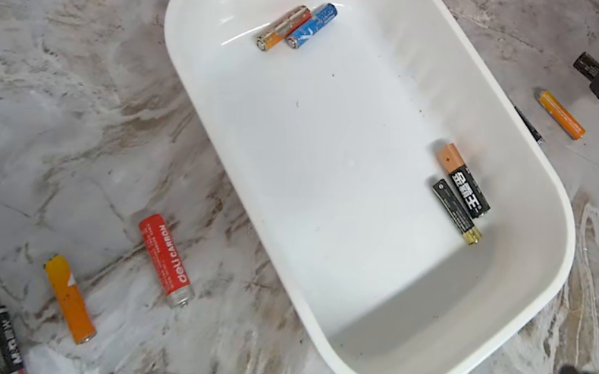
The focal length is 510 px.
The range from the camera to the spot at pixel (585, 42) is 40 cm.
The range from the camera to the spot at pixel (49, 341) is 29 cm.
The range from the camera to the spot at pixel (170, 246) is 30 cm.
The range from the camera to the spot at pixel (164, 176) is 32 cm.
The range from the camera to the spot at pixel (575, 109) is 37 cm.
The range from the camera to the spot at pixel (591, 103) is 38 cm.
